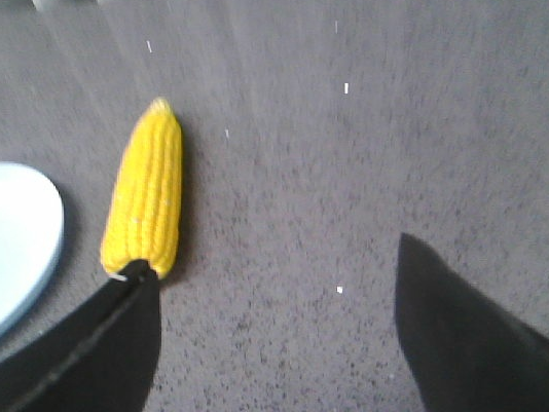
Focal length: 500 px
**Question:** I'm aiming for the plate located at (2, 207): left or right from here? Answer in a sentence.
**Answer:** To center on the plate located at (2, 207), the arm must translate left.

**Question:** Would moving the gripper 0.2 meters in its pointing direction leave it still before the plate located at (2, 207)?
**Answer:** yes

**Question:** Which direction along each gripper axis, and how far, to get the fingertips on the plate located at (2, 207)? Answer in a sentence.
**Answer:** Measured from the fingertips in the tool frame, the plate located at (2, 207) lies 0.230 meters to the left, 0.122 meters down and 0.287 meters forward.

